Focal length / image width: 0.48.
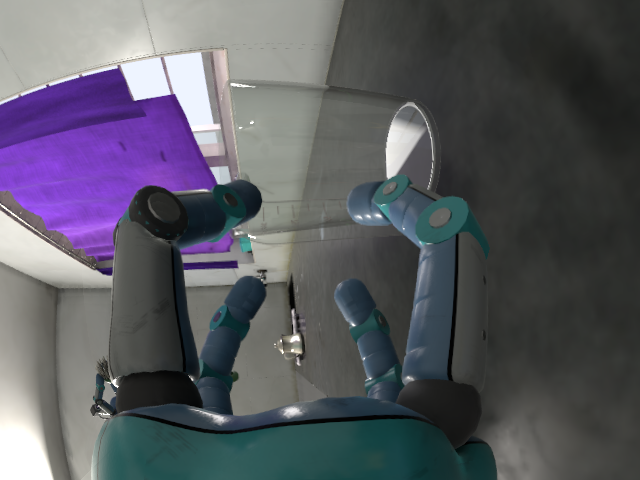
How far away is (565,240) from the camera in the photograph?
0.328ft

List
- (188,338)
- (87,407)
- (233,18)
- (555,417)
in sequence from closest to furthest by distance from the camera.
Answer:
(188,338)
(555,417)
(233,18)
(87,407)

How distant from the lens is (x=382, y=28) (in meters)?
0.257

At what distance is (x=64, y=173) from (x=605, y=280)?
105.6cm

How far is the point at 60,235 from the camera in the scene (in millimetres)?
1092

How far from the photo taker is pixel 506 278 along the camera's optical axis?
139mm

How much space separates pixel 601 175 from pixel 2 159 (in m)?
1.137

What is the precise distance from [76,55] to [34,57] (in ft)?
0.315

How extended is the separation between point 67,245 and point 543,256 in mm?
1712

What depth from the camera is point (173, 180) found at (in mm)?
843

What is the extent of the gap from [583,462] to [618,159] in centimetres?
12.7

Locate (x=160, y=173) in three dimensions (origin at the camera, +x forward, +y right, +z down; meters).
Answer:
(0.794, -0.468, -0.195)

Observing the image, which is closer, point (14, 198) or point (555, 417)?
point (555, 417)

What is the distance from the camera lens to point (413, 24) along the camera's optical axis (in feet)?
0.653

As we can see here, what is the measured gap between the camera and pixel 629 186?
0.066 m

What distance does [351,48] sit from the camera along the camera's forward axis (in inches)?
14.24

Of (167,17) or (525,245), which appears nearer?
(525,245)

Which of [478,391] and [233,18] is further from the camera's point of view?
[233,18]

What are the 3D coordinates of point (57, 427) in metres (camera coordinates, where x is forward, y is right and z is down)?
(1.304, -1.897, 1.355)

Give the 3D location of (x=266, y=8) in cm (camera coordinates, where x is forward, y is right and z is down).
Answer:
(36.7, -8.2, -35.5)

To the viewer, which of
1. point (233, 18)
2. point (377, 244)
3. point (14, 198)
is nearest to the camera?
point (377, 244)

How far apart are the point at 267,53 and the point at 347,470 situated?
0.558 m

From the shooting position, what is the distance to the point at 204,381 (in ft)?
0.326
